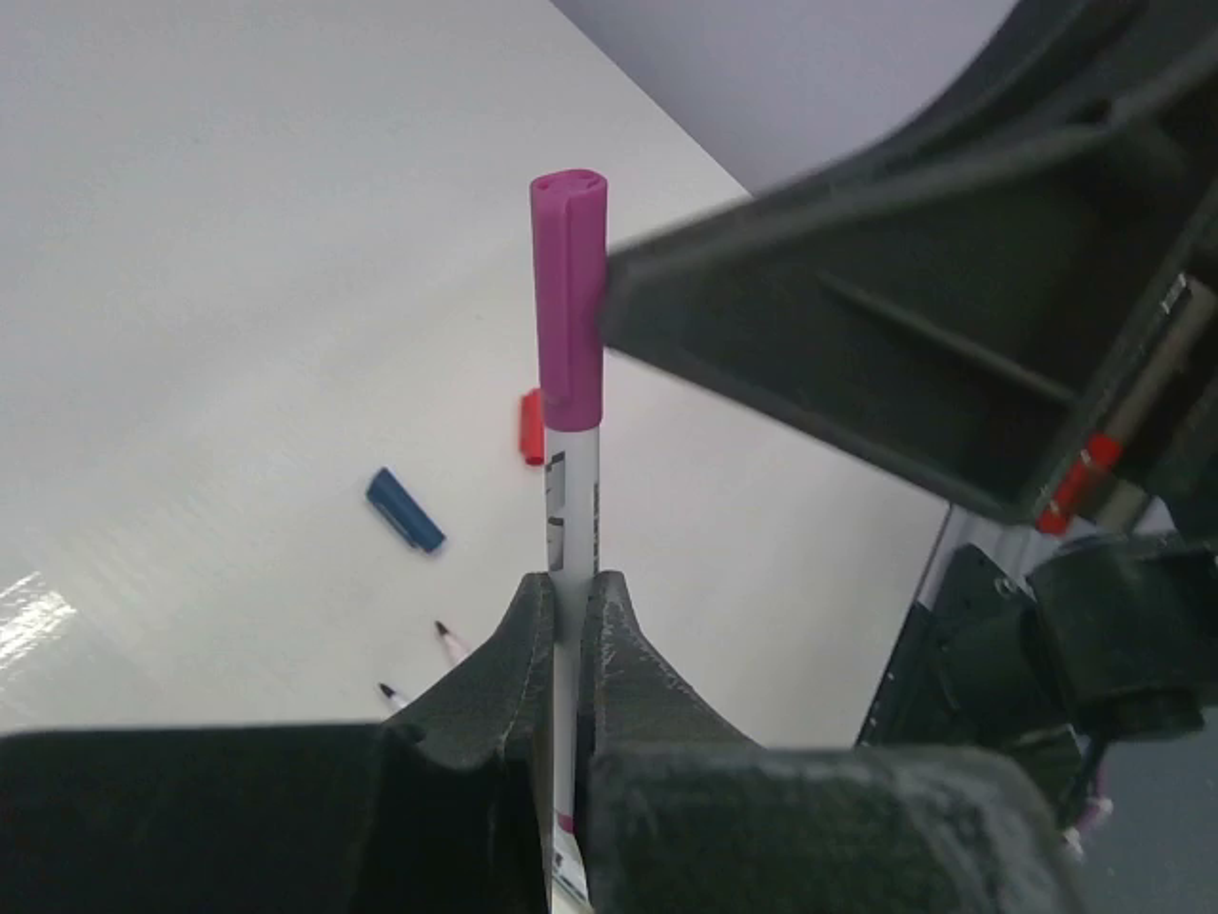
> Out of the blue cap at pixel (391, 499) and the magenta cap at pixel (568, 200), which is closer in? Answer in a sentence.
Between the blue cap at pixel (391, 499) and the magenta cap at pixel (568, 200), the one more in the foreground is the magenta cap.
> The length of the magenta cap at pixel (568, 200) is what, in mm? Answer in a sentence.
Judging from the image, the magenta cap at pixel (568, 200) is about 42 mm long.
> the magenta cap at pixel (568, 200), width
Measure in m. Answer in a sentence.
The real-world width of the magenta cap at pixel (568, 200) is close to 0.010 m.
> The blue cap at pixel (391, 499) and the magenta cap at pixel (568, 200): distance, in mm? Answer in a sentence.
distance from the blue cap at pixel (391, 499) to the magenta cap at pixel (568, 200) is roughly 232 mm
